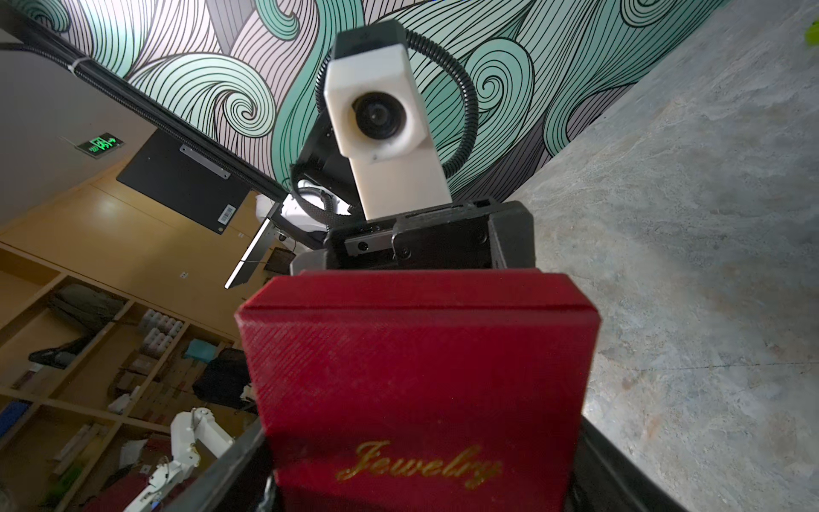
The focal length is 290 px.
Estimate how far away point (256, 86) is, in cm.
57.1
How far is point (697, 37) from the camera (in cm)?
48.9
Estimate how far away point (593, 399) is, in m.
0.337
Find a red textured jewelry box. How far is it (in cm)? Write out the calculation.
Location: (419, 376)
Edge pixels: (256, 392), (584, 389)
Apparent size = sqrt((584 - 256)^2 + (392 - 389)^2) = 328 px
Physical size ≈ 7.1 cm
Distance from the camera = focal length * physical size / apparent size = 290 * 7.1 / 328 = 6.3 cm
